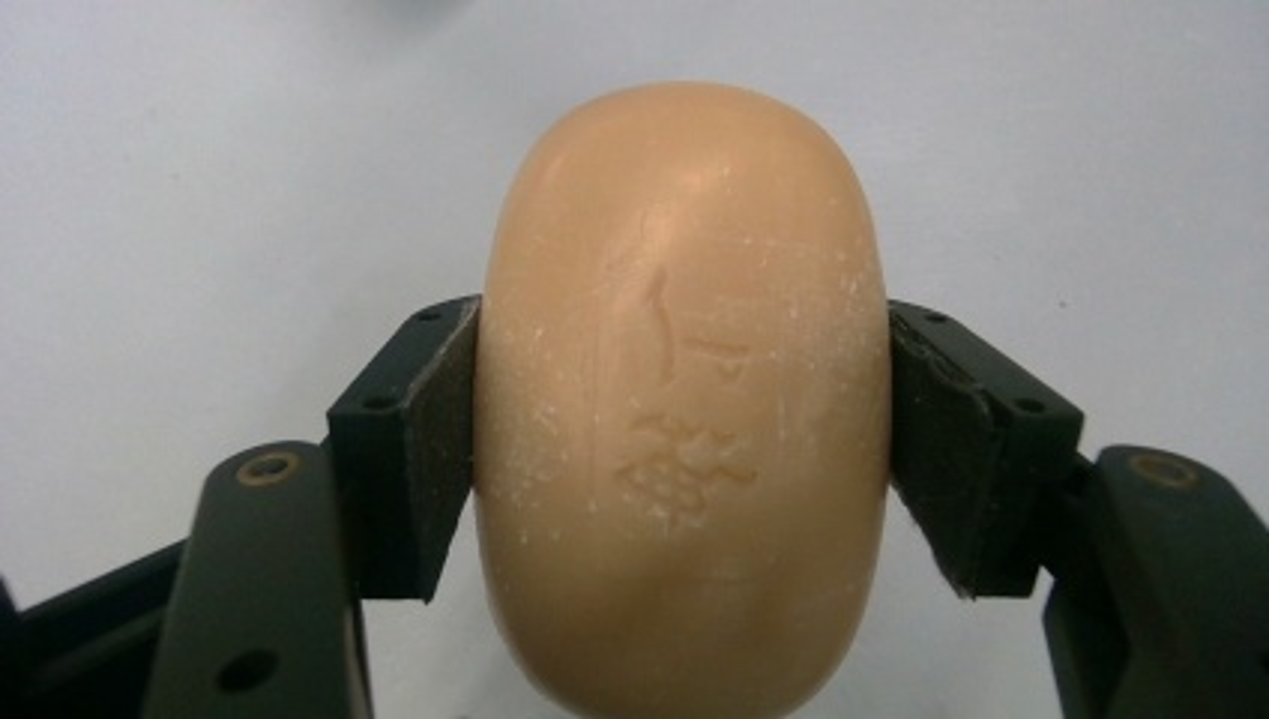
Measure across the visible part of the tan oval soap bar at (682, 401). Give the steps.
Real span ≈ 5.9 cm
Edges: (477, 401), (887, 401)
Apparent span = 887 - 477 = 410 px
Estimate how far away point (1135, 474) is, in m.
0.069
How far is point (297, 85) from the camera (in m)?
0.189
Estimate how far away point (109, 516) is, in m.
0.171
